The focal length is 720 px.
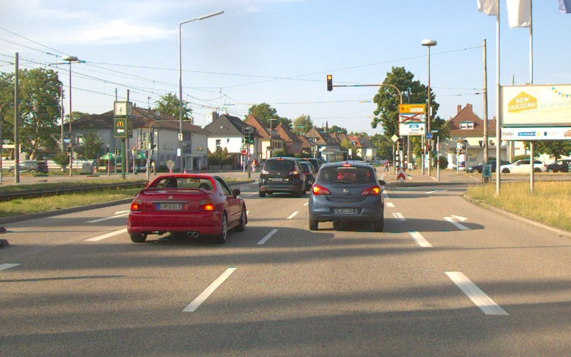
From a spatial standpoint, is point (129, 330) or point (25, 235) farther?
point (25, 235)

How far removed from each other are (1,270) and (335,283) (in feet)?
15.1

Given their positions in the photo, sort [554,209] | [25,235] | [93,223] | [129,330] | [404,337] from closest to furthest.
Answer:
[404,337] → [129,330] → [25,235] → [93,223] → [554,209]

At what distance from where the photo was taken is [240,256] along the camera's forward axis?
11.8 m

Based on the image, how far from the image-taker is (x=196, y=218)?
486 inches

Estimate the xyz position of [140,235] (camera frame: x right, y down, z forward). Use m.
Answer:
(-2.55, 0.95, 13.12)

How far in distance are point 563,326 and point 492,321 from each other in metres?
0.67

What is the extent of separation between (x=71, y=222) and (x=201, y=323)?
11943 millimetres

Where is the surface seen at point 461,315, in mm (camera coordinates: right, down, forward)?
(1792, 1330, 7270)

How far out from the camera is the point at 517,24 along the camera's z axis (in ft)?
101

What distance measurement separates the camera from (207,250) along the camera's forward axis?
12632 mm

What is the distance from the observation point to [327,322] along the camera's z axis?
6.95 metres

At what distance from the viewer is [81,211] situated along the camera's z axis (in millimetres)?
21464

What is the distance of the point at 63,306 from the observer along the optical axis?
7804 mm

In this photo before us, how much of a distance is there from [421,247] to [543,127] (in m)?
18.8

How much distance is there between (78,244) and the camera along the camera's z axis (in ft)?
43.5

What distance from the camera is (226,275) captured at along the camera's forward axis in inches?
385

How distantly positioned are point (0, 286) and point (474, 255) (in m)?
7.20

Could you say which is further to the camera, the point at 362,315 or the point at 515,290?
the point at 515,290

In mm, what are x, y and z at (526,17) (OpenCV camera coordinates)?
(10524, -6721, 30816)

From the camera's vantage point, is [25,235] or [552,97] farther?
[552,97]

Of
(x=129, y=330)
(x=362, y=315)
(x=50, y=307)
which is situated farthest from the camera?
(x=50, y=307)

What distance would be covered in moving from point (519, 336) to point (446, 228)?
1058 cm
